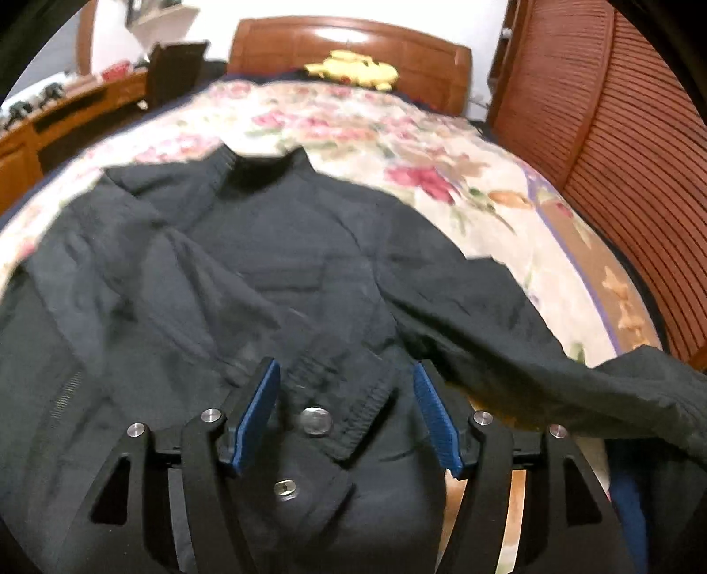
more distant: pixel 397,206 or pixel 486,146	Pixel 486,146.
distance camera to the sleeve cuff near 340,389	127 millimetres.
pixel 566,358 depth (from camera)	119 millimetres.
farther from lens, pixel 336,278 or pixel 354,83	Pixel 354,83.
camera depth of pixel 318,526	84 millimetres.
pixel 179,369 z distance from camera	144 millimetres.
